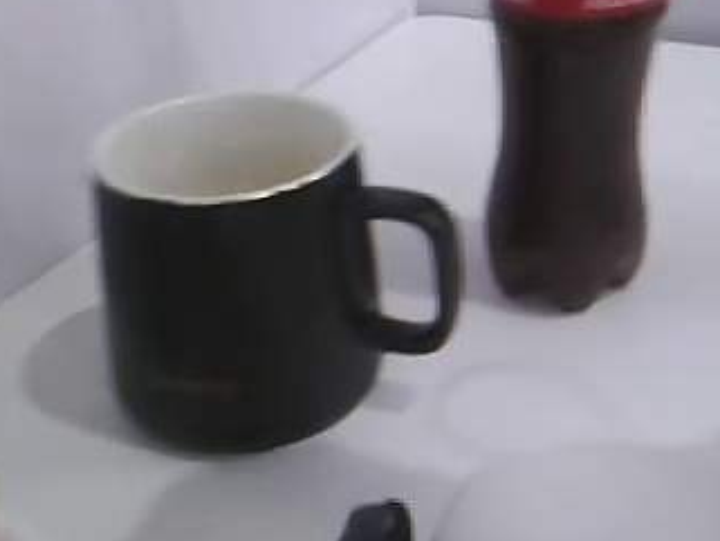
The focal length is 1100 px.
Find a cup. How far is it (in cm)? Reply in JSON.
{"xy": [250, 331], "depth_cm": 32.3}
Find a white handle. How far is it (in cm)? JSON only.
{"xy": [604, 526], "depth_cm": 8.8}
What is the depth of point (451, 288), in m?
0.336
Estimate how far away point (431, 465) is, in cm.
33.9
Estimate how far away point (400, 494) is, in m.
0.328
